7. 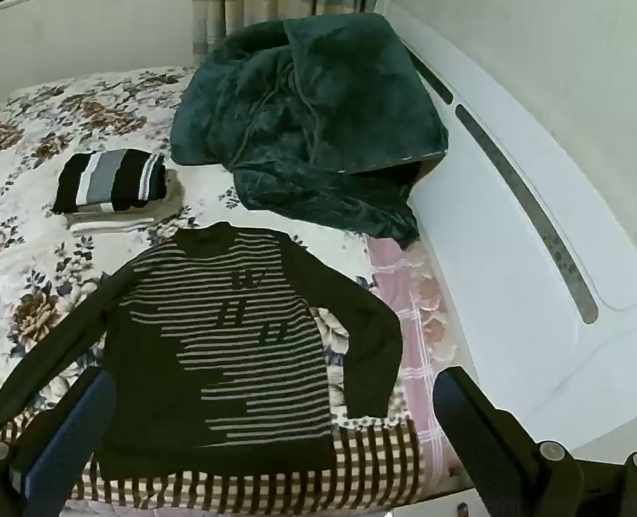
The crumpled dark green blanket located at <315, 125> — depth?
~1.043 m
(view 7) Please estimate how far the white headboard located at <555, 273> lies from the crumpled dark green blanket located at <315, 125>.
~0.746 m
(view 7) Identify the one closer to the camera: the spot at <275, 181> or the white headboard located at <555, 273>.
the white headboard located at <555, 273>
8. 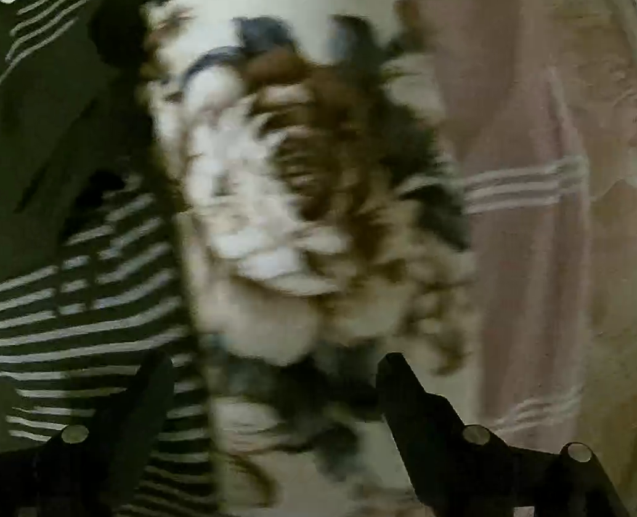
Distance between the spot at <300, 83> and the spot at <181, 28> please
~0.117 m
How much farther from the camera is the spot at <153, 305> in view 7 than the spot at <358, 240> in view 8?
0.506 m
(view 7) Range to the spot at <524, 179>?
~0.688 m
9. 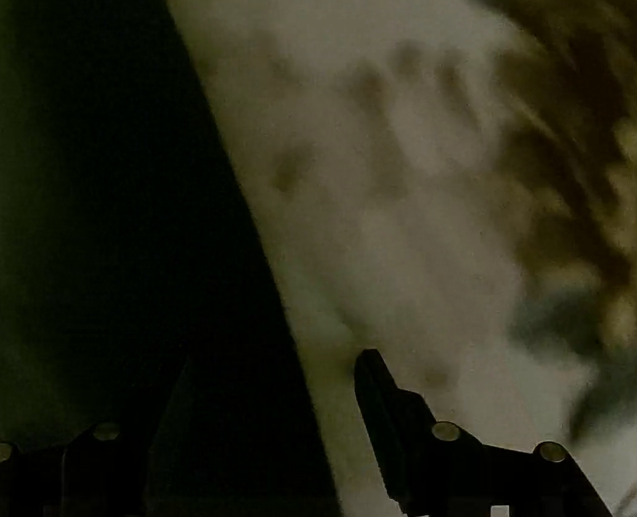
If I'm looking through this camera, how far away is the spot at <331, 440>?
~0.130 m
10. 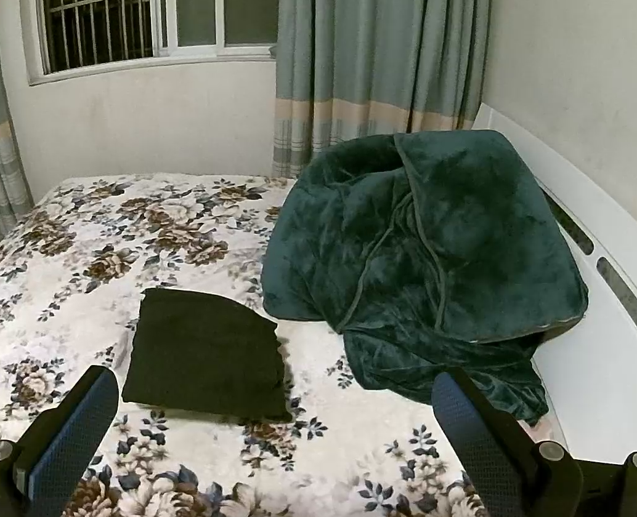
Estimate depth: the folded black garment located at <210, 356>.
~0.724 m
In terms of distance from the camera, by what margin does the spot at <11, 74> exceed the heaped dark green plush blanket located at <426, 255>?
~0.333 m
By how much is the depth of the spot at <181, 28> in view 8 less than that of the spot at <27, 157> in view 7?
0.747 m
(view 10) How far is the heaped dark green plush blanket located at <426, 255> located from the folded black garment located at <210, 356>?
~0.566 m
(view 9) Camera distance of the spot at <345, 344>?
~0.131 m
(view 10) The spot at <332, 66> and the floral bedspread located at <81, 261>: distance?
~1.184 m
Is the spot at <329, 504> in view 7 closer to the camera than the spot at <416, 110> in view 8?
no
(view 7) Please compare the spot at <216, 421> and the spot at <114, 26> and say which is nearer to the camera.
the spot at <216, 421>
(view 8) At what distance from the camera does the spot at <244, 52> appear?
~0.244 m
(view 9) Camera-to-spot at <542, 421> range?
~0.121 m
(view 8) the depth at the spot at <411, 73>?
~0.225 m
